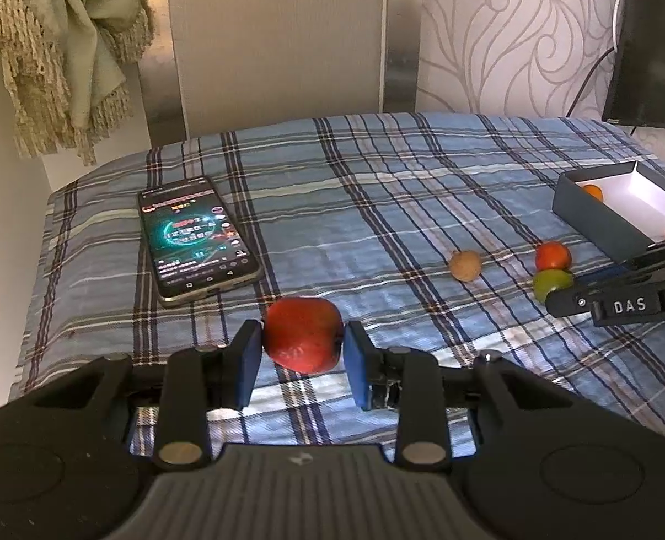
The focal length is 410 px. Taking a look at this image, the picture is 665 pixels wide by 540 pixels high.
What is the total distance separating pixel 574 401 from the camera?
0.07 meters

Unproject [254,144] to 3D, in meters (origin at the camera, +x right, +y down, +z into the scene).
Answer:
(-0.086, -0.139, 0.437)

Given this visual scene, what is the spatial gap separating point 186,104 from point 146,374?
0.52 m

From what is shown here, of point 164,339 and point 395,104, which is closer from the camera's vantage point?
point 164,339

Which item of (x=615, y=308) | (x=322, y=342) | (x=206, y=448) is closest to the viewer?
(x=206, y=448)

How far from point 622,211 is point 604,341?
21.7 centimetres

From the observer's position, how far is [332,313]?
155 millimetres

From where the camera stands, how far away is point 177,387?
0.269ft

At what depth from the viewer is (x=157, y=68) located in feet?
1.50

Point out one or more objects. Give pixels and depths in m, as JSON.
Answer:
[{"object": "red fruit", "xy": [302, 334], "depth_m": 0.148}, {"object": "checked blue cloth", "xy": [359, 197], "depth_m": 0.390}]

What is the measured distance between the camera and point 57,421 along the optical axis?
0.201 ft

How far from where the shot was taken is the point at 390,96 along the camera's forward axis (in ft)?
1.89

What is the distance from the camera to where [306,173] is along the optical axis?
41.8cm

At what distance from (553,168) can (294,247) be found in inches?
14.35

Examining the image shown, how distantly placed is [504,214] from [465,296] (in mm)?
130

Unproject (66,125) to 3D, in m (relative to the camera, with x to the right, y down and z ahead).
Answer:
(-0.291, -0.154, 0.364)

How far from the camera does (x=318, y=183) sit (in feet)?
1.33

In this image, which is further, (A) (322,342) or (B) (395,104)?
(B) (395,104)
